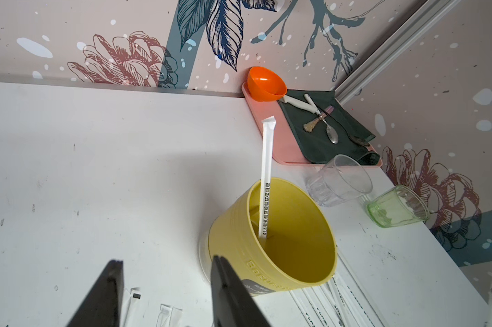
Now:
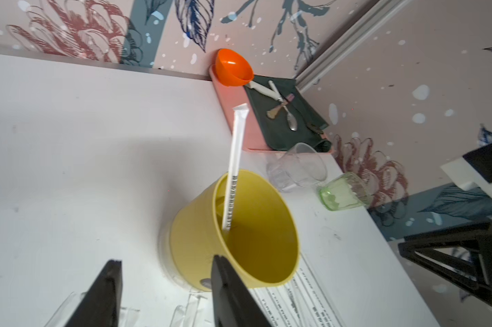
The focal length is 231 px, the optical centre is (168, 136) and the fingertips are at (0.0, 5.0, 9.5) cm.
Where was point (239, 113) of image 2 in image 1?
[268, 125]
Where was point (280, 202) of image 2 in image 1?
[315, 208]
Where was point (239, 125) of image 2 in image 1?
[267, 135]
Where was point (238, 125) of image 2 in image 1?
[266, 135]
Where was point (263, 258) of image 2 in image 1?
[302, 263]
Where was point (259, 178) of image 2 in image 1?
[293, 186]
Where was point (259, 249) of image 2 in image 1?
[299, 256]
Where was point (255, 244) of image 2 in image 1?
[293, 251]
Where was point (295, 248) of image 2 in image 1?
[332, 249]
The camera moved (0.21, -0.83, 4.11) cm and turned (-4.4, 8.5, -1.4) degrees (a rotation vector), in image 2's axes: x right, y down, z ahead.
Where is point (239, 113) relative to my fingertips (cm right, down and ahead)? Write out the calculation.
Same point in image 1: (268, 125)
Lens distortion: small
With the camera's turn undone = (268, 125) rotated by (4.4, -8.5, 1.4) degrees = (230, 110)
Parallax in x = 230 - 239 = -9 px, too small to triangulate
Depth: about 22.8 cm
Right of the camera: about 7.1 cm
Down from the camera: about -2.1 cm
Offset = (right, down, depth) - fingertips = (7.1, -2.1, 22.8) - (0.0, 5.0, 9.5) = (7.1, -7.1, 13.3) cm
Between the fingers? no
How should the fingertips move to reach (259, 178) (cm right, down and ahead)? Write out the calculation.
Same point in image 1: (293, 186)
Lens distortion: small
With the camera's turn undone = (293, 186) rotated by (4.4, -8.5, 1.4) degrees = (249, 167)
Parallax in y = 167 - 178 = -11 px
Pixels from centre = 167 - 136 = 31 px
Depth = (focal length * move down - pixels from centre * move ahead) / parallax = (231 * (-0.83) - 31 * 4.11) / (-11) = (-191.73 - 127.41) / (-11) = -319.14 / (-11) = 29.0 cm
Right of the camera: about 11.5 cm
Down from the camera: about 4.9 cm
Offset = (right, down, depth) - fingertips = (11.5, 4.9, 29.0) - (0.0, 5.0, 9.5) = (11.5, -0.1, 19.5) cm
Between the fingers? no
